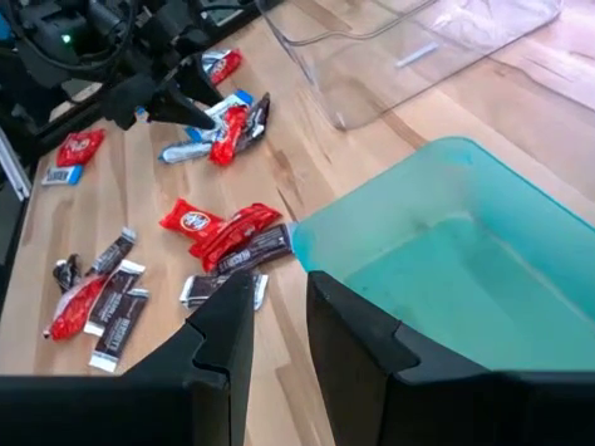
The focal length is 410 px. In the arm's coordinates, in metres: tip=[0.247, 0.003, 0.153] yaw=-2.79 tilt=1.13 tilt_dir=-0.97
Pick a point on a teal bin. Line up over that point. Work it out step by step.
Teal bin: at (451, 244)
Spot straight below the gripper: (411, 438)
Offset right in the image ~ 0.056 m
Offset up in the image ~ 0.115 m
Image right, in the arm's axes = (cos(yaw), sin(yaw)) = (cos(-2.79), sin(-2.79)) = (-0.939, -0.344)
Image up, in the arm's axes = (-sin(yaw), cos(yaw)) = (0.344, -0.939)
Move = offset right * image right + offset up * image up = 0.056 * (-0.939, -0.344) + 0.115 * (0.344, -0.939) = (-0.013, -0.127) m
Target = tip + move = (0.247, 0.003) + (-0.013, -0.127) = (0.234, -0.124) m
Length of the move = sqrt((-0.013)**2 + (-0.127)**2) = 0.128 m
Lined up already (within 0.02 m)? 0.128 >= 0.02, so no
